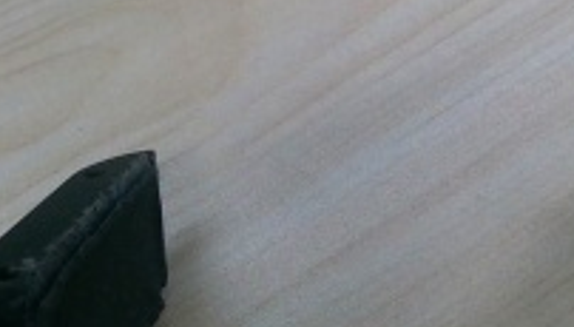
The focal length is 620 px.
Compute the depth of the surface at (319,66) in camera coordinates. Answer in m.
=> 0.128
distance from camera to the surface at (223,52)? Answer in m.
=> 0.132
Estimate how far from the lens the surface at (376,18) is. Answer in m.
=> 0.132
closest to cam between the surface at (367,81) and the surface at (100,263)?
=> surface at (100,263)
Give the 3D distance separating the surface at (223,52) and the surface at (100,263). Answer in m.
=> 0.067
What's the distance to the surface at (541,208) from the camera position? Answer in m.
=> 0.110
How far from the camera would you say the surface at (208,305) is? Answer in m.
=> 0.110
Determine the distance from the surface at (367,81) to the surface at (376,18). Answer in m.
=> 0.016
